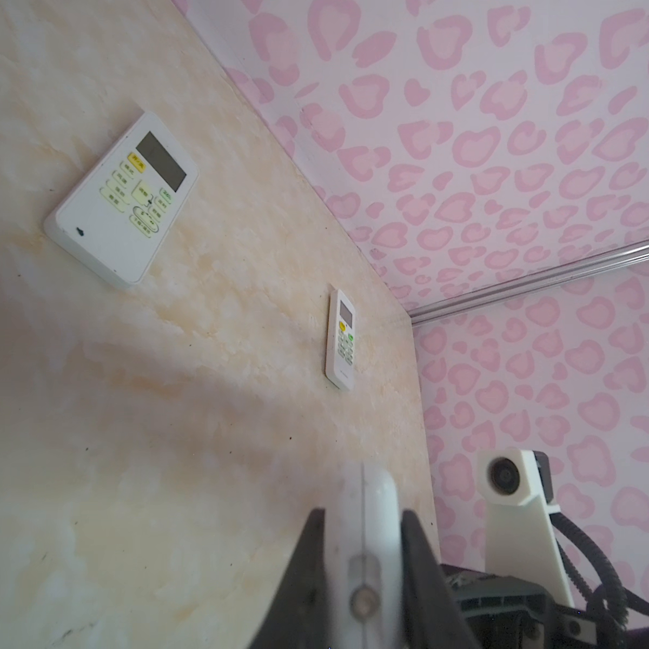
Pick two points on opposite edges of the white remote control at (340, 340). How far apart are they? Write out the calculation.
Real span ≈ 13.1 cm
Endpoints: (339, 387), (342, 293)
Span in pixels = √((342 − 339)² + (387 − 293)²) = 94 px
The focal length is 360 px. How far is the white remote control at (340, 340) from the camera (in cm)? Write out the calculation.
Depth = focal length × real span ÷ span in pixels = 360 × 13.1 ÷ 94 = 50.2 cm
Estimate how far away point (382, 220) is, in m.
0.680
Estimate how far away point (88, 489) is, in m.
0.193
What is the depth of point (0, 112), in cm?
19.8
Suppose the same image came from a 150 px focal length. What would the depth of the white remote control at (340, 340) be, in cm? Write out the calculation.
Depth = focal length × real span ÷ span in pixels = 150 × 13.1 ÷ 94 = 20.9 cm
